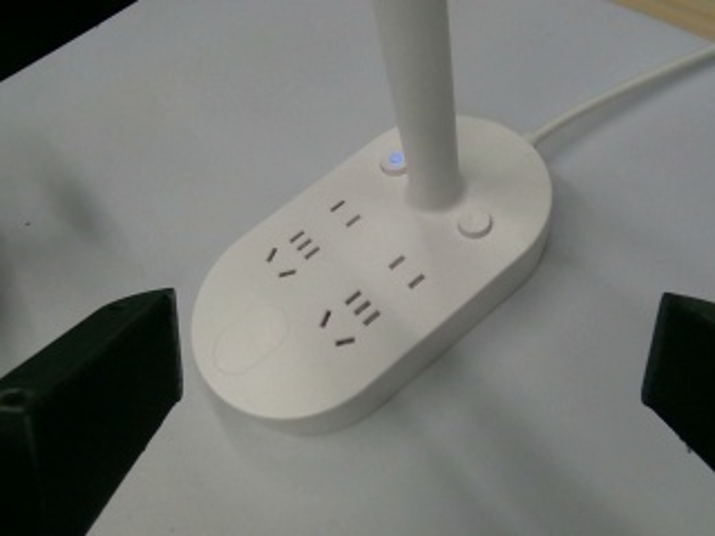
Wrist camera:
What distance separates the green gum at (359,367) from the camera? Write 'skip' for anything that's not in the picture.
skip

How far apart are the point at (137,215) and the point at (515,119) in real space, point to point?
Around 23.2 cm.

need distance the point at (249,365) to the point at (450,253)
Approximately 9.5 cm.

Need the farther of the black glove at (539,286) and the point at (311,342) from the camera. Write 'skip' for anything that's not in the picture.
skip

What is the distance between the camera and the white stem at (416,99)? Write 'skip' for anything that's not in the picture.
It's 16.4 cm away.

